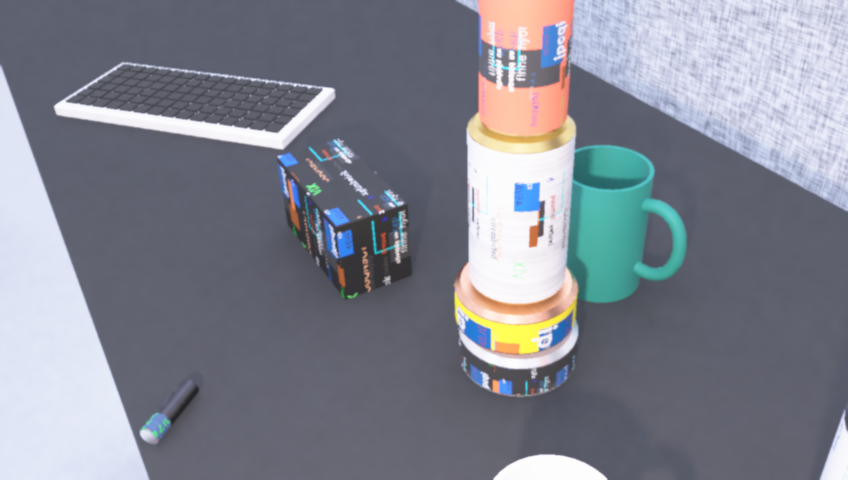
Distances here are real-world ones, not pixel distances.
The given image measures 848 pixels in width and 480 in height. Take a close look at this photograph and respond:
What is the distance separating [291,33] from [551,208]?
2.484ft

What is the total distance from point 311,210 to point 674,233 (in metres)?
0.286

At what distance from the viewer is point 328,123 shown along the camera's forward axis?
0.939m

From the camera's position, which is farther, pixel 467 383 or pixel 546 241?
pixel 467 383

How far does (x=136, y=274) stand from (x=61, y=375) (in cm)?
106.6

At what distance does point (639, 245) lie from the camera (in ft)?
2.120

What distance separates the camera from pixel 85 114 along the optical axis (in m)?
0.966

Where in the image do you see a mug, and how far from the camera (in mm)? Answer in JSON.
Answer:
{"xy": [615, 223], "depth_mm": 621}

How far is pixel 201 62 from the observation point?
1098mm

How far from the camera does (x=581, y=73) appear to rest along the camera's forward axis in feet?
3.349

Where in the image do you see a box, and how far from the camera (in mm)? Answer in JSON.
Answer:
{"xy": [346, 217], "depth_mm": 648}

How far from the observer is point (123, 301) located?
2.267 ft

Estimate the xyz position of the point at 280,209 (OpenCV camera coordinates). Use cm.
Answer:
(-13.7, -2.9, 79.7)

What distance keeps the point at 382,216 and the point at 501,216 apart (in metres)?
0.161

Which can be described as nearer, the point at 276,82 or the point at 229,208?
the point at 229,208

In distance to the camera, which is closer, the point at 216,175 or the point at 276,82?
the point at 216,175

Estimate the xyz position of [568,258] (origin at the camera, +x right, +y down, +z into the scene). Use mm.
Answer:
(114, 15, 657)

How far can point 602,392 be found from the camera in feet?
1.918

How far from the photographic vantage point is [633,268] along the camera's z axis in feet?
2.149
